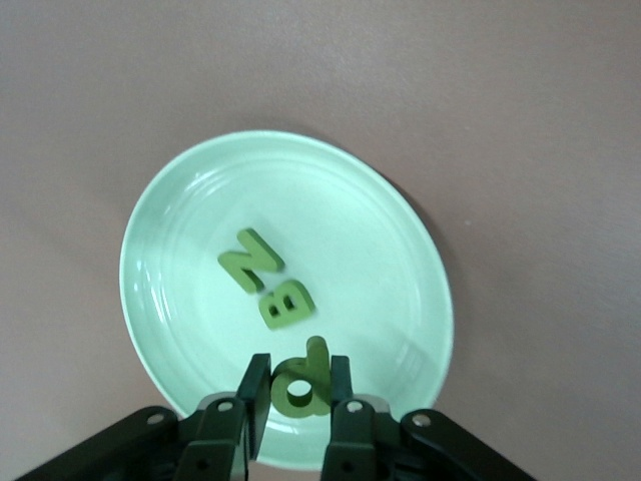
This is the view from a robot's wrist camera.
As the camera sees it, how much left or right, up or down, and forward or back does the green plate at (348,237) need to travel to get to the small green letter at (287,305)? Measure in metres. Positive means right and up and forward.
(-0.034, -0.039, 0.010)
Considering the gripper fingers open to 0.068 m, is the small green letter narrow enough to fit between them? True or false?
True.
